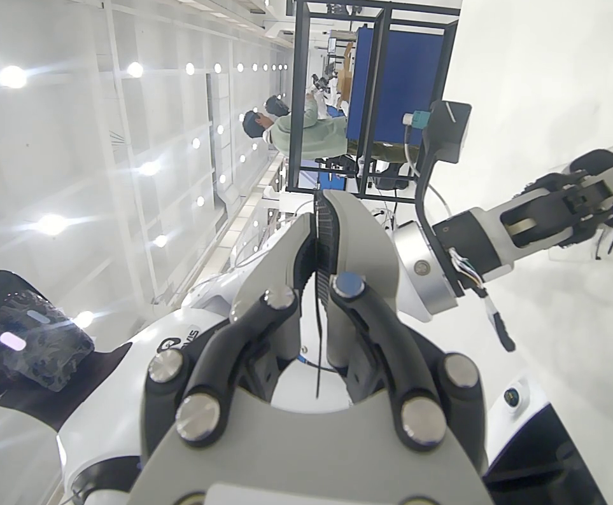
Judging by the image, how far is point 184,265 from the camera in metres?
5.676

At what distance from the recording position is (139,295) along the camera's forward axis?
4.631 meters

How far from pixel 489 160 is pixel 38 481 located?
5.142 meters

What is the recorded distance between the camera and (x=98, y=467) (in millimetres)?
391

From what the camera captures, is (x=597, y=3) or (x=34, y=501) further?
(x=34, y=501)

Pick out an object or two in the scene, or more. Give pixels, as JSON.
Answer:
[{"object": "zip tie", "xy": [319, 297]}]

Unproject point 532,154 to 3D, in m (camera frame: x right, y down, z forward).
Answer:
(0.286, -0.122, 0.364)

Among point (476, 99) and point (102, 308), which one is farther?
point (102, 308)

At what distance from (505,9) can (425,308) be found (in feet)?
1.667

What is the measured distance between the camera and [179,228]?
5418mm

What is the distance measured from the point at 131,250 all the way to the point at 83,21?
2.952 meters

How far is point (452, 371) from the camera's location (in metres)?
0.072

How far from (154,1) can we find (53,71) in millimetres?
2180

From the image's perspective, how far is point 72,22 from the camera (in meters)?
2.904

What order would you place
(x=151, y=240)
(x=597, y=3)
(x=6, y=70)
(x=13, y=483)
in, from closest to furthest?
(x=597, y=3), (x=6, y=70), (x=13, y=483), (x=151, y=240)

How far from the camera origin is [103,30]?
3299mm

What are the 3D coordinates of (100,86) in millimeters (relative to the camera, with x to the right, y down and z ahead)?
(-2548, -2051, 3425)

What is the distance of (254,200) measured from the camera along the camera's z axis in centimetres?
671.1
